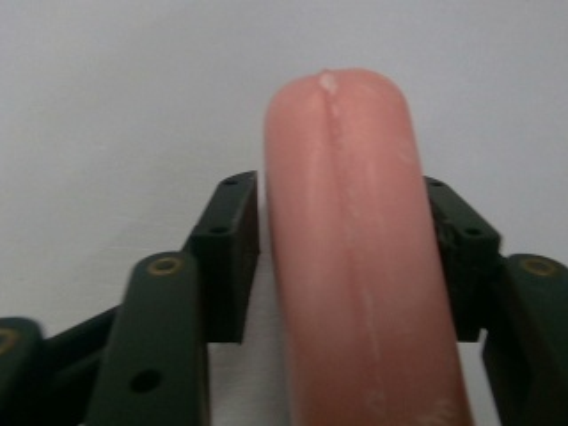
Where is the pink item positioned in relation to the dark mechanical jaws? Between the jaws
please estimate depth for the spot at pixel (148, 135) Somewhere near 12.8 centimeters.
Need depth of the pink sausage at (350, 249) from the camera. Looks like 6.6 centimeters.
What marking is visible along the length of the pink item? A thin, seam-like line
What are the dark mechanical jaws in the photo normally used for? They are normally used for gripping and holding objects.
